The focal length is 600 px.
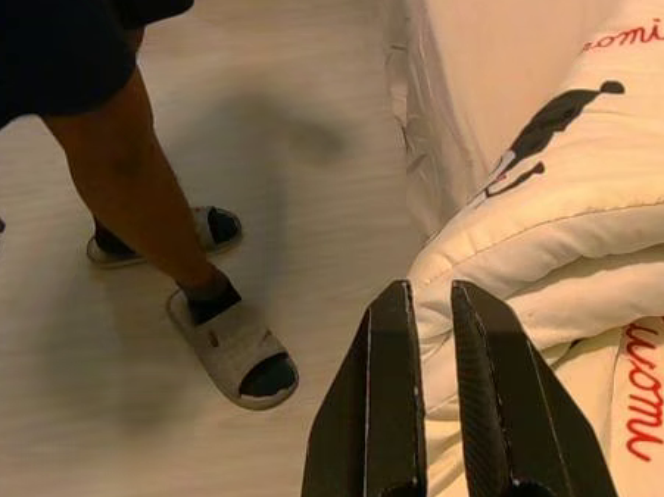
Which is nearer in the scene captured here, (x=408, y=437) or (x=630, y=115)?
(x=408, y=437)

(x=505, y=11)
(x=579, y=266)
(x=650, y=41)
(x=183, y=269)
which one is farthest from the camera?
(x=183, y=269)

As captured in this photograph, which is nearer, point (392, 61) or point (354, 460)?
point (354, 460)

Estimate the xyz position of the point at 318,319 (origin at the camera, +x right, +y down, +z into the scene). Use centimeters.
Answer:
(-2.0, 11.2, 96.1)

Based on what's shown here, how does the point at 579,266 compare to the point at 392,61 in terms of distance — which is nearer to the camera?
the point at 579,266

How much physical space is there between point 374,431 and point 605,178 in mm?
353

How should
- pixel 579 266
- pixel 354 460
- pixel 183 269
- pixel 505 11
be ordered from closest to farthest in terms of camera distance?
pixel 354 460 < pixel 579 266 < pixel 505 11 < pixel 183 269

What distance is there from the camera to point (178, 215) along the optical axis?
84.2cm

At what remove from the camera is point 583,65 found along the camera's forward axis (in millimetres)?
526

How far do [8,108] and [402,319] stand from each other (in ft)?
1.949

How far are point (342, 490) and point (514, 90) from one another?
0.602 m

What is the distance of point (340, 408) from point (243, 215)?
104.1cm

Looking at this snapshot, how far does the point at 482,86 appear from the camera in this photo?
0.621 meters

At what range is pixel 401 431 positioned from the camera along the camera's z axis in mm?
74

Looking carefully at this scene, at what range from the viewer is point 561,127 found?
46.1 cm

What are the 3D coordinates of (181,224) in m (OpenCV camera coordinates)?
(-0.206, -0.034, 0.847)

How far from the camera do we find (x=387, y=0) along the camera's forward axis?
921mm

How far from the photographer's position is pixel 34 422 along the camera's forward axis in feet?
3.027

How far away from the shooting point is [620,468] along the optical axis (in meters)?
0.354

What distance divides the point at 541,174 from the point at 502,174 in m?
0.046

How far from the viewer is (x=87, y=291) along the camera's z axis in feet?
3.429

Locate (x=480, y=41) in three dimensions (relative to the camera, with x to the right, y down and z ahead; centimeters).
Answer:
(16.7, -23.3, 65.6)

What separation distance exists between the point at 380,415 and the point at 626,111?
1.493 ft
